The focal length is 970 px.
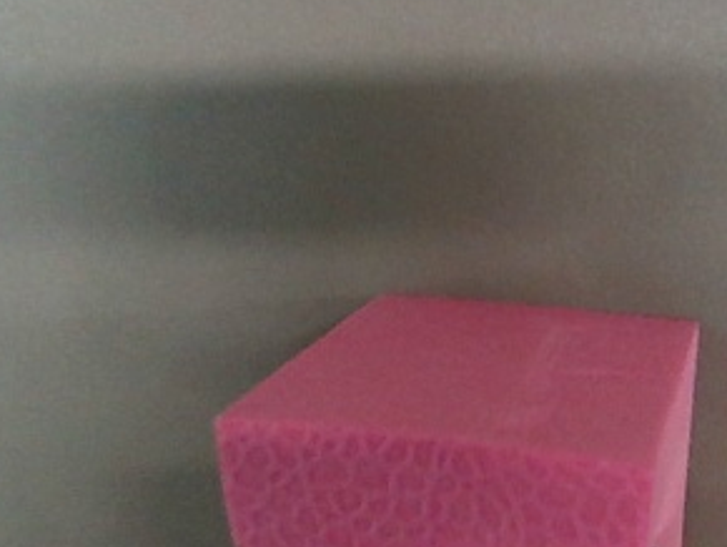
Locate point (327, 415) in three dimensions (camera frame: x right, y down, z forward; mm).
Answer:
(-4, 18, 129)

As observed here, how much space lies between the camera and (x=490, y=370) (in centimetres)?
14.4

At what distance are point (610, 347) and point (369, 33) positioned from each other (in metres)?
0.07

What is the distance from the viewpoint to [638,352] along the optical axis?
0.494 ft

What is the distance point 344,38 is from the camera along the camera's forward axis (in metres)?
0.18

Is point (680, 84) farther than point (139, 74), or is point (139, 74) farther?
point (139, 74)

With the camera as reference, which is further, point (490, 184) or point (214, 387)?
point (214, 387)

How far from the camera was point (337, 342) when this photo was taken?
0.522ft

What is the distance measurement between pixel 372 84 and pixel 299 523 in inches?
3.22

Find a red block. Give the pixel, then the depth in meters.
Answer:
(457, 518), 0.122 meters

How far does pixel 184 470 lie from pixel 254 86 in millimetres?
85

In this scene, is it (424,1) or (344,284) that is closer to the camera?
(424,1)

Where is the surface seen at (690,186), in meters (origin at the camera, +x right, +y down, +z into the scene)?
(0.056, -0.015, 0.160)

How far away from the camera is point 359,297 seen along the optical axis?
0.623 ft

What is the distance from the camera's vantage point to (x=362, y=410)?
0.428 ft

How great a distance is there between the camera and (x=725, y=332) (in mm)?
165

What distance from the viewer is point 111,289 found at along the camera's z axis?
0.695 ft

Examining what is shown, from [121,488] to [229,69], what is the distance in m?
0.10
